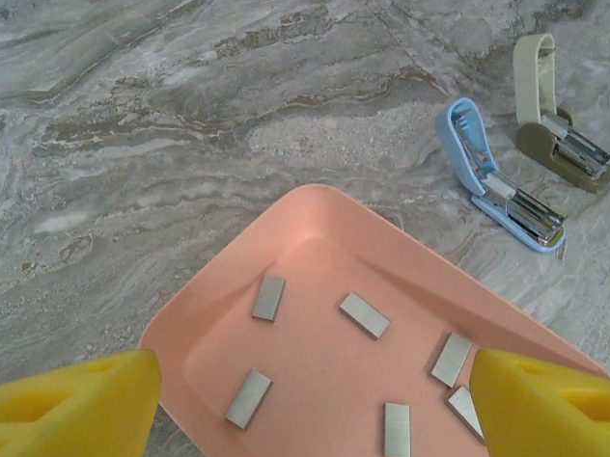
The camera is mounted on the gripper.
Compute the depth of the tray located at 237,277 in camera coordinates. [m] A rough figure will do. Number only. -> 0.21
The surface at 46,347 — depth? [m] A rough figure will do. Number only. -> 0.21
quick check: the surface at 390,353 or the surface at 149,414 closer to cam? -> surface at 149,414
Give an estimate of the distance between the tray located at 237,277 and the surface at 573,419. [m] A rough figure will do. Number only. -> 0.17
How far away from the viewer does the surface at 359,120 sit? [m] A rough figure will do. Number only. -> 0.29
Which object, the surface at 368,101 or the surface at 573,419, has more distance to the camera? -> surface at 368,101
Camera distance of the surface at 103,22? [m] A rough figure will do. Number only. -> 0.37
